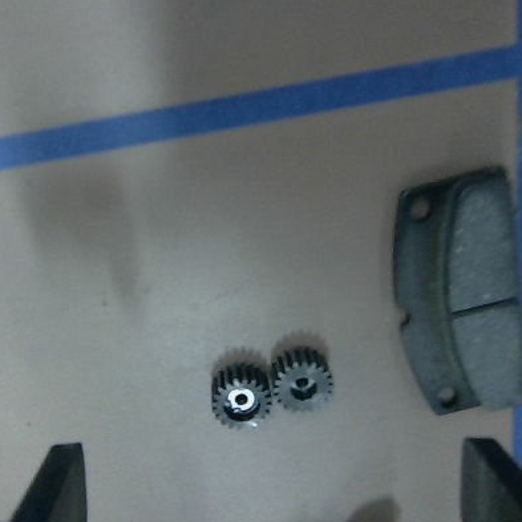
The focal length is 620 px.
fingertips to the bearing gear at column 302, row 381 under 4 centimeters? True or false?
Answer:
False.
